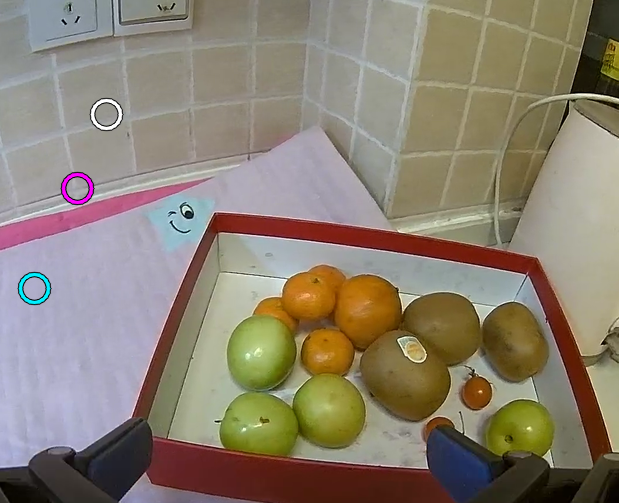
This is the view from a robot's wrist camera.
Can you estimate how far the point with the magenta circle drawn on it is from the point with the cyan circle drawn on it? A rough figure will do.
It's about 150mm.

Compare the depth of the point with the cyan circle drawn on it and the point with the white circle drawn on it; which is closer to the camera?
Pretty sure it's the point with the cyan circle drawn on it.

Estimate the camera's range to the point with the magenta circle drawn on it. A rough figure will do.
That's 472mm.

